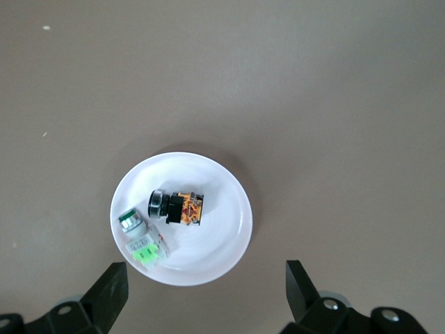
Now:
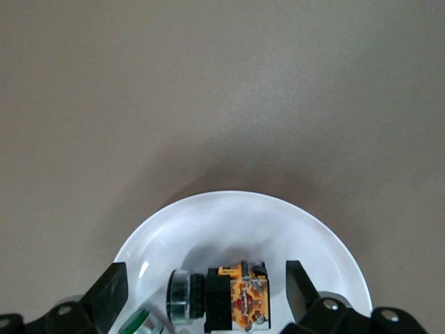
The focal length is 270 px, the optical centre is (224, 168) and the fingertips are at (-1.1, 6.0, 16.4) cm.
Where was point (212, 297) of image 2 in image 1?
[172, 206]
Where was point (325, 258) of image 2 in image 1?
[236, 198]
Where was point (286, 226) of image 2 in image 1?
[218, 178]
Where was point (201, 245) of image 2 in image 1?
[171, 180]
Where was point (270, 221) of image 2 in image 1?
[210, 174]
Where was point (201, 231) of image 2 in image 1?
[172, 172]
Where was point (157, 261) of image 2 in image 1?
[144, 184]
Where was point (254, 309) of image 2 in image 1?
[193, 215]
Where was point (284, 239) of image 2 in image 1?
[216, 184]
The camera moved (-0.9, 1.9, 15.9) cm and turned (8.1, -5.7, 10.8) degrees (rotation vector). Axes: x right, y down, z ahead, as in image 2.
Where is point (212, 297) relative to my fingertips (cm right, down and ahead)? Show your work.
Same point in image 1: (172, 206)
Lens distortion: small
With the camera's turn undone = (172, 206) rotated by (-8.1, 5.7, -10.8) degrees = (210, 252)
Parallax in y = 252 - 297 = -45 px
Pixels from centre = 252 - 168 = 84 px
Depth = (focal length * move down - pixels from centre * move ahead) / parallax = (270 * 1.9 - 84 * 15.9) / (-45) = (513 - 1335.6) / (-45) = -822.6 / (-45) = 18.3 cm
Right of the camera = (x - centre x) * depth / focal length = (212 - 224) * 18.3 / 270 = -0.8 cm
Down from the camera = (y - centre y) * depth / focal length = (297 - 168) * 18.3 / 270 = 8.7 cm
Offset = (right, down, depth) - fingertips = (-0.8, 8.7, 18.3) - (-1.1, 6.0, 16.4) = (0.3, 2.7, 1.9) cm
If I closed now, would that point be between the fingertips? no
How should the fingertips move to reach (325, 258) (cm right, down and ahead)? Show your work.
Same point in image 1: (236, 198)
Lens distortion: small
With the camera's turn undone = (236, 198) rotated by (-8.1, 5.7, -10.8) degrees = (273, 232)
Parallax in x = 273 - 325 = -52 px
Pixels from centre = 273 - 224 = 49 px
Depth = (focal length * move right - pixels from centre * move ahead) / parallax = (270 * (-0.9) - 49 * 15.9) / (-52) = (-243 - 779.1) / (-52) = -1022.1 / (-52) = 19.7 cm
Right of the camera = (x - centre x) * depth / focal length = (325 - 224) * 19.7 / 270 = 7.4 cm
Down from the camera = (y - centre y) * depth / focal length = (258 - 168) * 19.7 / 270 = 6.6 cm
Offset = (right, down, depth) - fingertips = (7.4, 6.6, 19.7) - (-1.1, 6.0, 16.4) = (8.5, 0.6, 3.3) cm
If I closed now, would that point be between the fingertips? no
